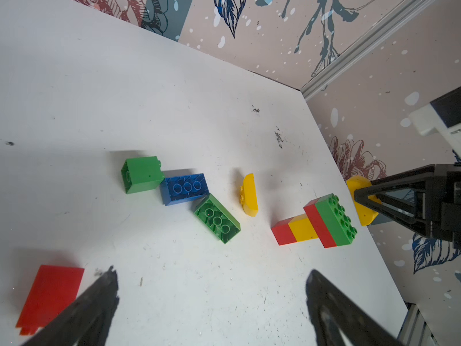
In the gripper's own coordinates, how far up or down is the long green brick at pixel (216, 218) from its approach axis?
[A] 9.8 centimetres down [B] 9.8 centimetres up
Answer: A
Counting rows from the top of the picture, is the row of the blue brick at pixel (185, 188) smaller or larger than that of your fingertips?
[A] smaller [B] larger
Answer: A
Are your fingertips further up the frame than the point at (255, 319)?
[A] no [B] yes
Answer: B
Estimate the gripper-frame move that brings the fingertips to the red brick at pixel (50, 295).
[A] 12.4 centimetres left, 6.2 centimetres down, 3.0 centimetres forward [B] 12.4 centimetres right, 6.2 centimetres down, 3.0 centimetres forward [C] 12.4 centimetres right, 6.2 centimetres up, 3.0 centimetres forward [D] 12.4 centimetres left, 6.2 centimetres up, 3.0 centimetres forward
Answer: A
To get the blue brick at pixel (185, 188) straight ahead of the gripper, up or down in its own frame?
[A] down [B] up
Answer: A
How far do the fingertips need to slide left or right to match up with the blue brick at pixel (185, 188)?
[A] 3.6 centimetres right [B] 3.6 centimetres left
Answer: B
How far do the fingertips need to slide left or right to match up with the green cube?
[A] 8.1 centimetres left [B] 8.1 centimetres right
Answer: A
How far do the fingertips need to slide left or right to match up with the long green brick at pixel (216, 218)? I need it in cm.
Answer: 0.9 centimetres right.
